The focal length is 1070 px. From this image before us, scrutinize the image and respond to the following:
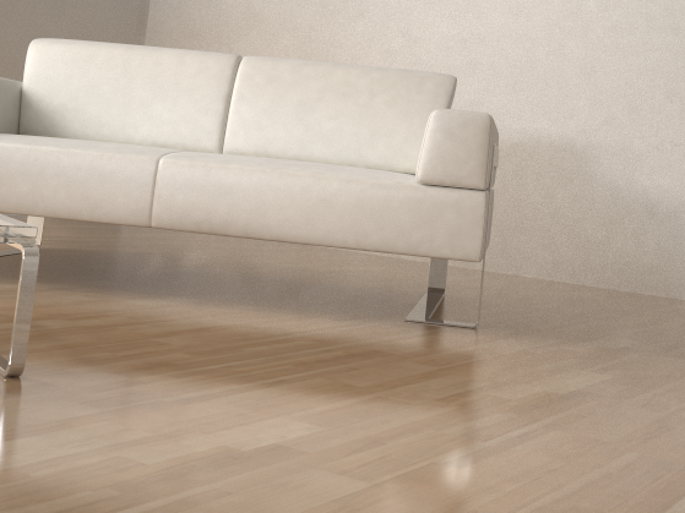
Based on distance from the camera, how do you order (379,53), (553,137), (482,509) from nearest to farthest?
(482,509), (553,137), (379,53)

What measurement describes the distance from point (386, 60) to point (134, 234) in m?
1.40

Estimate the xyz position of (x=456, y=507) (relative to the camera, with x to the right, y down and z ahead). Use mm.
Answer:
(144, 306, 1405)

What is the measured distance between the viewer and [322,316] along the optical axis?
294 cm

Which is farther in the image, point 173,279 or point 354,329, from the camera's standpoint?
point 173,279

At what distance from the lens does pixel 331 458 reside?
62.3 inches

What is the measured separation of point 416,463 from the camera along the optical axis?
159 centimetres

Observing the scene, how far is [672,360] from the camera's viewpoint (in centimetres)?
271

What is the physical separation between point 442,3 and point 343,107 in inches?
63.0

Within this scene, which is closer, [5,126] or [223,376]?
[223,376]

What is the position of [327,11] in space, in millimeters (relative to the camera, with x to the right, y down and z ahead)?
(-80, -1200, 5211)

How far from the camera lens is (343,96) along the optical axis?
3.48 meters

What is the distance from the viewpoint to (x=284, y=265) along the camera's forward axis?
422 centimetres

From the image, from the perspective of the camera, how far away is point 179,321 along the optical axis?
105 inches

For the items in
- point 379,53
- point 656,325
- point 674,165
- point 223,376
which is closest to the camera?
point 223,376

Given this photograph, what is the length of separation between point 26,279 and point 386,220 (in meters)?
1.15

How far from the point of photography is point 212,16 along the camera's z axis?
18.5 ft

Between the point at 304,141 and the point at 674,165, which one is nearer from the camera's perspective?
the point at 304,141

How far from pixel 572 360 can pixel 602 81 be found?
2.16 m

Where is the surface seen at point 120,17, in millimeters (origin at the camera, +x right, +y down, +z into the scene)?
(-1188, -1270, 5718)

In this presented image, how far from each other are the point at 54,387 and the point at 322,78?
1857mm

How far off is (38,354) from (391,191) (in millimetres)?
1043

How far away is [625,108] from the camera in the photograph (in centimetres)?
437
